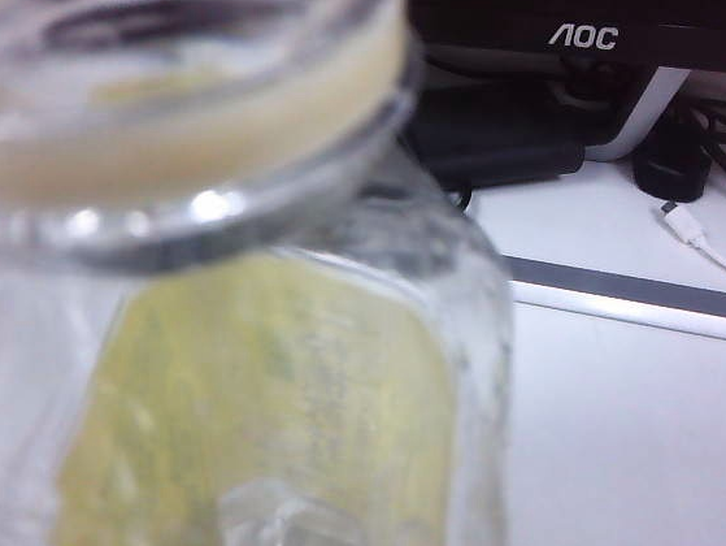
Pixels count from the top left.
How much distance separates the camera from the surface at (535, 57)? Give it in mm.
327 millimeters.

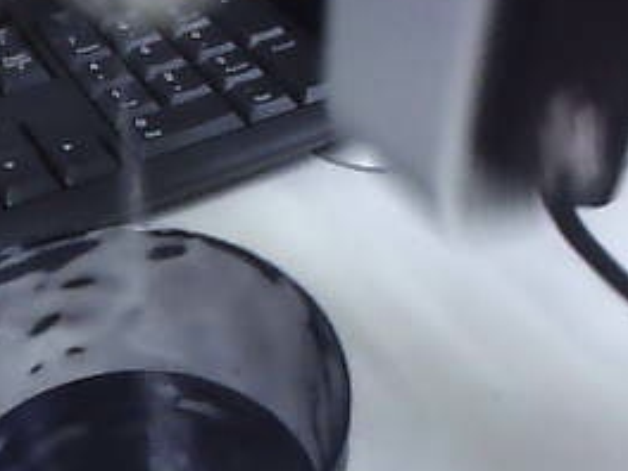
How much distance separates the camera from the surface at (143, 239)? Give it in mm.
195 millimeters.

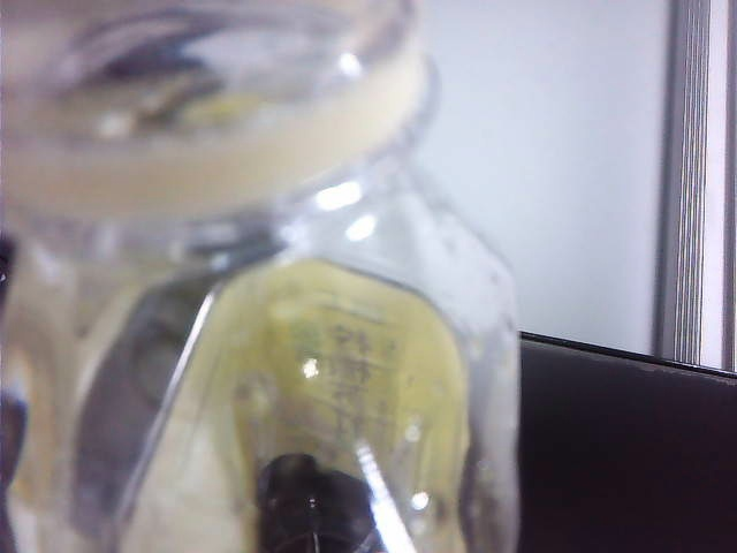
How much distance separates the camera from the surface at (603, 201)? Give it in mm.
346 millimeters.

